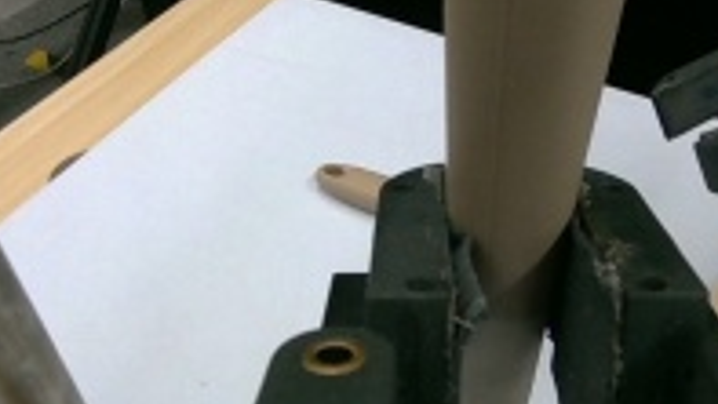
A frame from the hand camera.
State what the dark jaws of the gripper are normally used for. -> They are used to grasp and hold objects.
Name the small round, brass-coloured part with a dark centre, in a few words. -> A metal ring around a hole
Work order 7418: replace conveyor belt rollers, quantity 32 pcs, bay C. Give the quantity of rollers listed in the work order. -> The work order lists 32 pcs of conveyor belt rollers.
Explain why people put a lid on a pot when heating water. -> A lid keeps heat and steam in, so the water boils faster.
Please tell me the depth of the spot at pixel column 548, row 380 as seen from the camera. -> approx. 15.2 in
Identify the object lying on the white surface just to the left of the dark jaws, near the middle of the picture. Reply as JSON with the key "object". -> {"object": "rounded end of a tan handle with a hole in it"}
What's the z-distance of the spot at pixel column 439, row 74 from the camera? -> approx. 22.4 in
